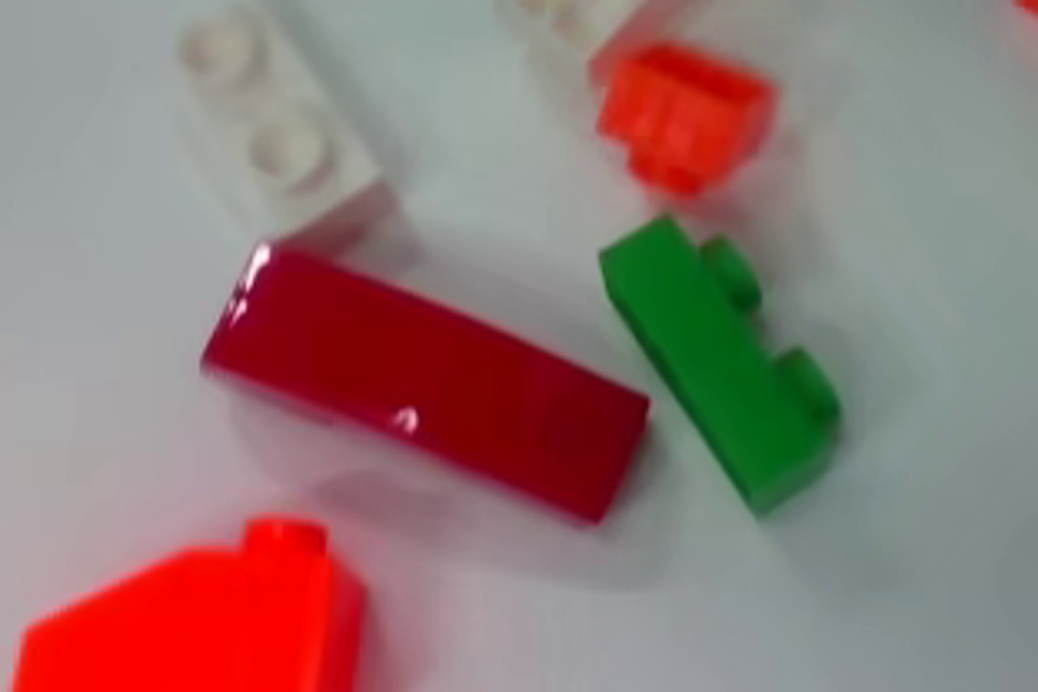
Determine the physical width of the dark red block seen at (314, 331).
0.5 in

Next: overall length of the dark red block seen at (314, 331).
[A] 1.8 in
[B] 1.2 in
[A]

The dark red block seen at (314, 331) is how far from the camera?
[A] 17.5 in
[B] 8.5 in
[B]

